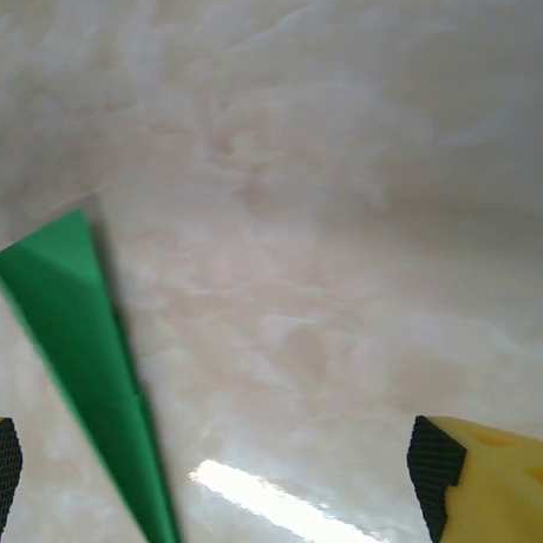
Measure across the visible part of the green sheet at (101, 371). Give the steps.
Physical size ≈ 16.4 cm
Endpoints: (32, 233), (174, 517)
Apparent size = √((174 - 32)² + (517 - 233)²) = 318 px
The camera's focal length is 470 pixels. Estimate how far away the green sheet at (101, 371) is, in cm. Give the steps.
Depth = focal length · physical size / apparent size = 470 · 16.4 / 318 = 24.2 cm
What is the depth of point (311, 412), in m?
0.179
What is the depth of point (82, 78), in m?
0.260
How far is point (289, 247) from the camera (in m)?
0.188
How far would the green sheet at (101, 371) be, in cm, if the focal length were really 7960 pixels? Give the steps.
Depth = focal length · physical size / apparent size = 7960 · 16.4 / 318 = 410.5 cm
